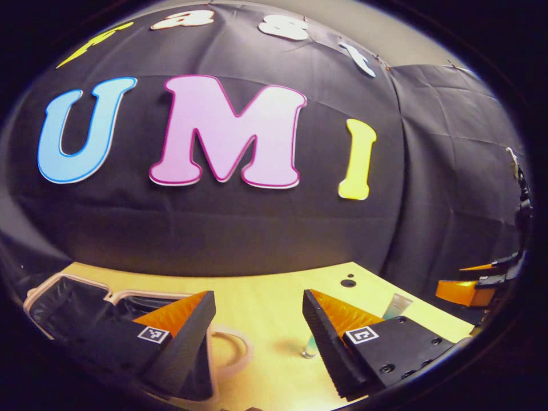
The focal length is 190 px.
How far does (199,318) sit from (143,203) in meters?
0.38

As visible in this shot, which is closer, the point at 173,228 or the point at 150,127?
the point at 150,127

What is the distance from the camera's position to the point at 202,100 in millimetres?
333

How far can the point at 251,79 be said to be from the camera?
1.176 feet

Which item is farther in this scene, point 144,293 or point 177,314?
point 144,293

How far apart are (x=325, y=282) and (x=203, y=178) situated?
1.665 feet

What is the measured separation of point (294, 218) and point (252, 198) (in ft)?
0.46

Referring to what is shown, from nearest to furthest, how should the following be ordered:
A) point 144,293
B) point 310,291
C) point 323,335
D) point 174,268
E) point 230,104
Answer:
point 323,335, point 310,291, point 144,293, point 230,104, point 174,268

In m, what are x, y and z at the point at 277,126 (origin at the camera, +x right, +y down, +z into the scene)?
(0.012, -0.223, 0.416)

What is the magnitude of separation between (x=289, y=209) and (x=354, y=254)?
0.38m

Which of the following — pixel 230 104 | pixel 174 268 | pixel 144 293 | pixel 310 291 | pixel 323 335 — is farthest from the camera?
pixel 174 268

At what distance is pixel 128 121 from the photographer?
277 millimetres

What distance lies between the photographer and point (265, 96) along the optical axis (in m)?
0.38

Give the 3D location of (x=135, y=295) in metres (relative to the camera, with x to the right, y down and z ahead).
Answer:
(-0.305, 0.231, 0.270)

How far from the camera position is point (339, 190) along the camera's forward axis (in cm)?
53.6

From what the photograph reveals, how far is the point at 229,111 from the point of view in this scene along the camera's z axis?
36.4cm

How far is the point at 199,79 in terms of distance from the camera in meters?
0.31

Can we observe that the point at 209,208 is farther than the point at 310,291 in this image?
Yes

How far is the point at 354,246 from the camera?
24.97 inches

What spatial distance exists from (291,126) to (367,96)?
1.268 ft

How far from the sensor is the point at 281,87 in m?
0.39

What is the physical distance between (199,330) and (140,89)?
0.53 metres

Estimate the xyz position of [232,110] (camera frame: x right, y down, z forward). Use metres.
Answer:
(-0.093, -0.253, 0.366)
